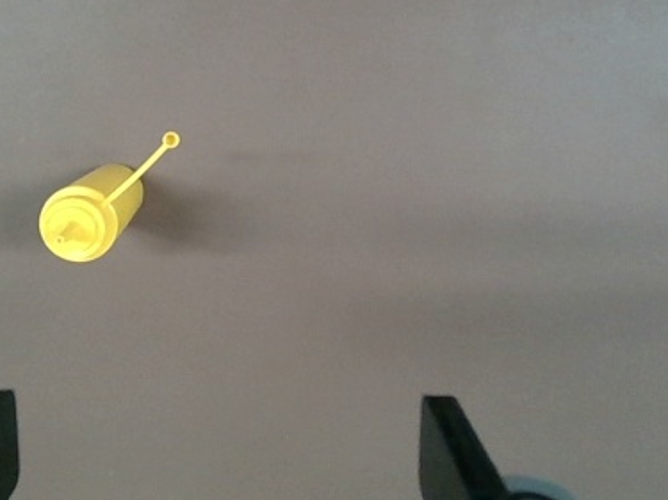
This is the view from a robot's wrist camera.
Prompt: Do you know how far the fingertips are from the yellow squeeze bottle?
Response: The yellow squeeze bottle lies roughly 28 centimeters from the fingertips.

